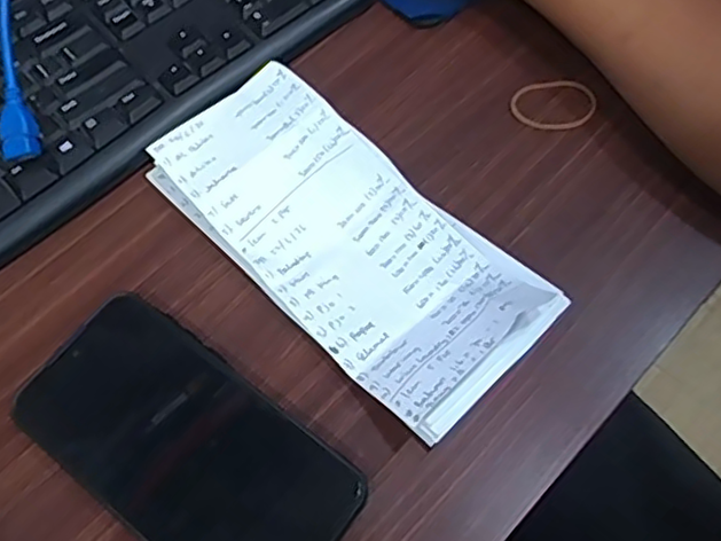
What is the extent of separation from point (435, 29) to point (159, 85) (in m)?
0.170

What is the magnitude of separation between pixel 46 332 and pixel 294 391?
0.133 m

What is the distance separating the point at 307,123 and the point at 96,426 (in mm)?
187

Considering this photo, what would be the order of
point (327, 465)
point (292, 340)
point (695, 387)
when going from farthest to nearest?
point (695, 387)
point (292, 340)
point (327, 465)

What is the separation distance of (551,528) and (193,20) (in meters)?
0.428

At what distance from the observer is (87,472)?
1.074 feet

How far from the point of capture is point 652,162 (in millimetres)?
389

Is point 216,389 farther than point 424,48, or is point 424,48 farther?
point 424,48

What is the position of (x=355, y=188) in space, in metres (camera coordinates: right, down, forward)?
(-0.002, -0.044, 0.384)

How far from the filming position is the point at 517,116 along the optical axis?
41.0 centimetres

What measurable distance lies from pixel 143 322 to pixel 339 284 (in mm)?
98

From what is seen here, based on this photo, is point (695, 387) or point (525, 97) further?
point (695, 387)

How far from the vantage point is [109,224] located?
393 millimetres

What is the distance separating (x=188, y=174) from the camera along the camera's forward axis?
38.5cm

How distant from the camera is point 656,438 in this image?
21.49 inches

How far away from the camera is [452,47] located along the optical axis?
0.440 metres

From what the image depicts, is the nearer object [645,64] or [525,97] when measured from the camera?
[645,64]

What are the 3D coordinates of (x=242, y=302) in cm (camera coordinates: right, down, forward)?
(-6.1, 1.6, 37.3)

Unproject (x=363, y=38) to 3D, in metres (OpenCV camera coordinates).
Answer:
(0.002, -0.142, 0.439)

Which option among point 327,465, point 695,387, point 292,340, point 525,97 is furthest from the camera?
point 695,387

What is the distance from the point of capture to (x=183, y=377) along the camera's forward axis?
1.130ft

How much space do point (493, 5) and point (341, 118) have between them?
0.133m

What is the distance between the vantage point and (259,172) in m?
0.382
